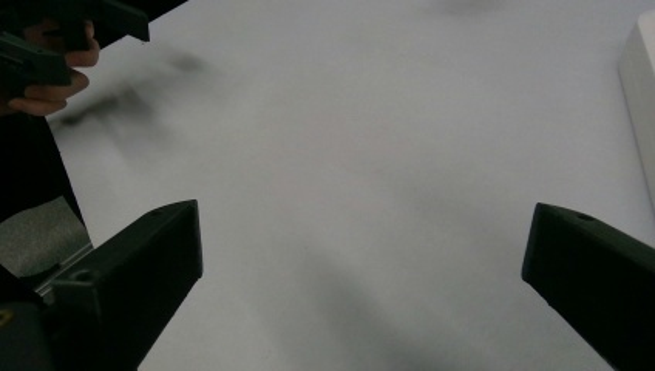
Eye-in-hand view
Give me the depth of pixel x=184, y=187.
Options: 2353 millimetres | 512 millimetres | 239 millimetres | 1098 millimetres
239 millimetres
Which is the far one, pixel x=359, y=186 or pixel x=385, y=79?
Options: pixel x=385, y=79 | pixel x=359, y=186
pixel x=385, y=79
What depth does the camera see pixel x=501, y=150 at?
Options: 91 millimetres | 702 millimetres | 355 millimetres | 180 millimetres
180 millimetres
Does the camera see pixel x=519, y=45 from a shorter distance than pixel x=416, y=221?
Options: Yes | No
No
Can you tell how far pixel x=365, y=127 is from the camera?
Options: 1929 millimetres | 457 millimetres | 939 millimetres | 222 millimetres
222 millimetres
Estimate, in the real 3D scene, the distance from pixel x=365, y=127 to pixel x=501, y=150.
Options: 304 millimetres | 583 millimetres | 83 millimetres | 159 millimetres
83 millimetres
